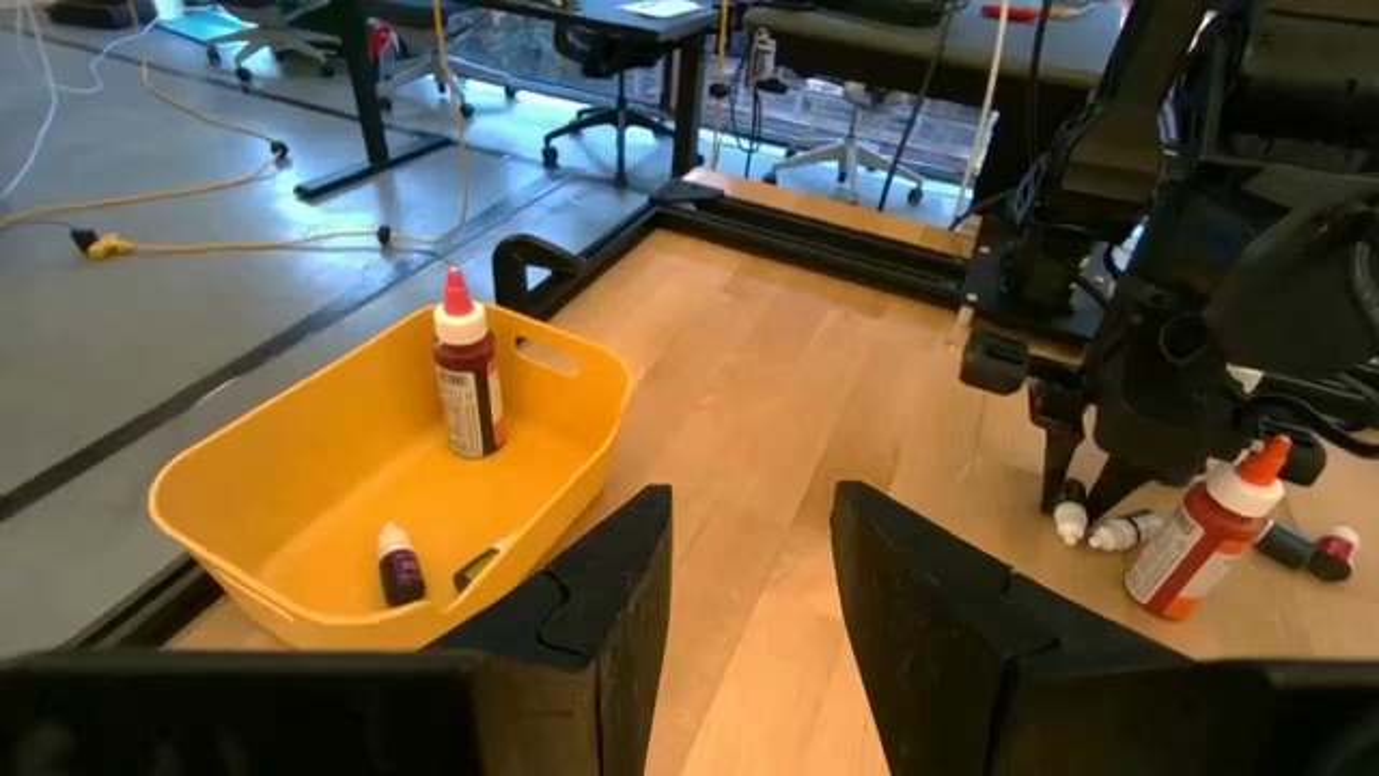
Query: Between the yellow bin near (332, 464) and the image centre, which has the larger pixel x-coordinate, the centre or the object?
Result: the centre
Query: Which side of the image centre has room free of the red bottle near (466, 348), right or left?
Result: right
